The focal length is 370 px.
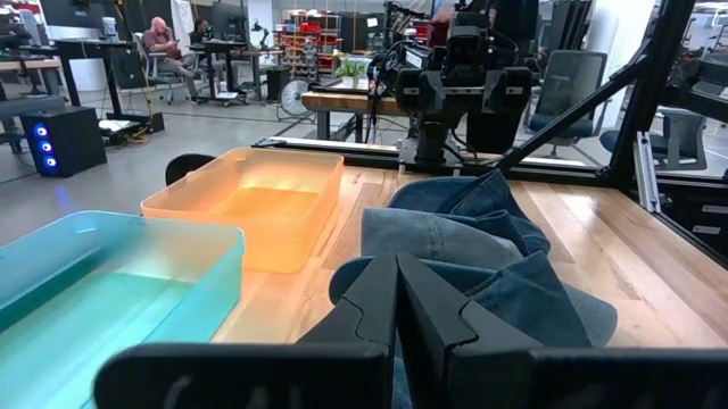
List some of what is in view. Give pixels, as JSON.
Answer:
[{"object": "hats", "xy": [478, 240]}]

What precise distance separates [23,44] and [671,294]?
4521mm

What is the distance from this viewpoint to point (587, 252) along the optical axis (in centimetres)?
47.5

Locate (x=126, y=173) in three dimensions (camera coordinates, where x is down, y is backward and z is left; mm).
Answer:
(-275, -2897, 1903)

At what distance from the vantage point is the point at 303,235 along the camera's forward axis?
1.245 feet

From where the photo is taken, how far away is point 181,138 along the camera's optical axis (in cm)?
386.0

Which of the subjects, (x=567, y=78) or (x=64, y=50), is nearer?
(x=567, y=78)

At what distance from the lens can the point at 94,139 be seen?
2.98m

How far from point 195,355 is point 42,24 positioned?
4523 millimetres

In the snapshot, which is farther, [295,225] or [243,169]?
[243,169]

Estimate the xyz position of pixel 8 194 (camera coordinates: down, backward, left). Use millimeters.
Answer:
(-88, -2453, 2409)

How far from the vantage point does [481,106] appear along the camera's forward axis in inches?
21.70

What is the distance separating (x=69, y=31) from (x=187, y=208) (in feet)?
13.07

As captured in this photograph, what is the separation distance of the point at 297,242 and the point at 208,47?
4.56m

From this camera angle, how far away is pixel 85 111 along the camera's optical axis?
2.87 m

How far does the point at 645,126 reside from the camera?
0.66m

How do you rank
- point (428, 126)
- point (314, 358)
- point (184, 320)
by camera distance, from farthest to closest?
point (428, 126)
point (184, 320)
point (314, 358)

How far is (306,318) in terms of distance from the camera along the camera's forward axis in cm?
34.3
